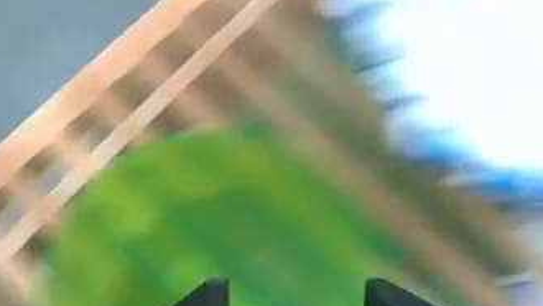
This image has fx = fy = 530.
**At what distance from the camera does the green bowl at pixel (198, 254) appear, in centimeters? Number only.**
21.9

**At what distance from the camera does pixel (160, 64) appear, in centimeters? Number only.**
25.4

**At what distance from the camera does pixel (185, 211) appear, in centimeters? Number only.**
21.8

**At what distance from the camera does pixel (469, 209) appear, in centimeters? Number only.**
23.9

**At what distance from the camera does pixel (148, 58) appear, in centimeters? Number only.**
25.5

